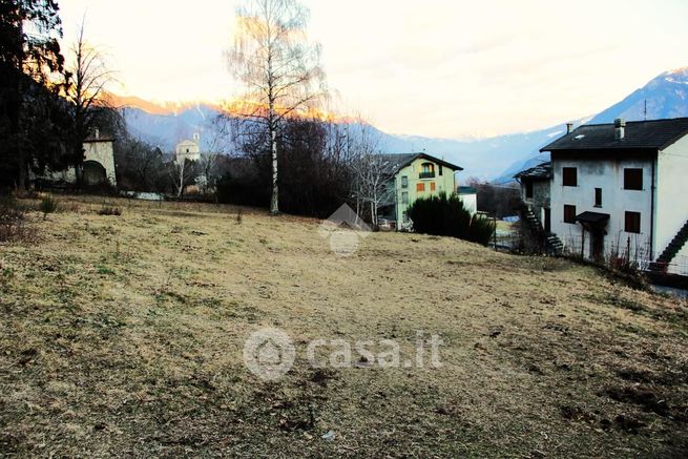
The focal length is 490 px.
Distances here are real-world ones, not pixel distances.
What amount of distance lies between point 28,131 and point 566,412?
17621mm

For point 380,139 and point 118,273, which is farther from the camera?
point 380,139

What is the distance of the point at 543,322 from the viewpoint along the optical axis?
6.77 meters

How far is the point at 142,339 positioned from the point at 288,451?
223 cm

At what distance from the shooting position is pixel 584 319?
704 cm

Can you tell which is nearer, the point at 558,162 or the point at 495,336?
the point at 495,336

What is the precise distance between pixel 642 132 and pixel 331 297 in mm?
27058

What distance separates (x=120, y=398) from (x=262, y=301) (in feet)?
10.1

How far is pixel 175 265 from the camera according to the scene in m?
8.08

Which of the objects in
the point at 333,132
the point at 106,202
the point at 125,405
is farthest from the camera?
the point at 333,132

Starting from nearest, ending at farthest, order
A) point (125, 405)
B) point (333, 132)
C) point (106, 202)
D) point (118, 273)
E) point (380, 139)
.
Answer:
1. point (125, 405)
2. point (118, 273)
3. point (106, 202)
4. point (333, 132)
5. point (380, 139)

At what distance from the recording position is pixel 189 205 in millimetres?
21953

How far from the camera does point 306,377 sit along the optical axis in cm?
453

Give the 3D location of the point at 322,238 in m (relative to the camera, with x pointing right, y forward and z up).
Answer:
(-0.62, 14.42, -0.28)

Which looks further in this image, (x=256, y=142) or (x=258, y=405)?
(x=256, y=142)

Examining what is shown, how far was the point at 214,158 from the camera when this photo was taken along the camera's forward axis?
44406mm

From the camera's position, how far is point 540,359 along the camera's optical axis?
538 centimetres

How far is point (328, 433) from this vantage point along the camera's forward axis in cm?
360

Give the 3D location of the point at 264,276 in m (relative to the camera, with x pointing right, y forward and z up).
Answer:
(-1.36, 8.34, -0.81)

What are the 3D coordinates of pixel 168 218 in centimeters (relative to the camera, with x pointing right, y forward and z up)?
(-503, 1405, 30)

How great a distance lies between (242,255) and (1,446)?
6951mm

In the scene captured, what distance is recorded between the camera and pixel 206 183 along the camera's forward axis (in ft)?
116

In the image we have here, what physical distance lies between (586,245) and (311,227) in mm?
20775
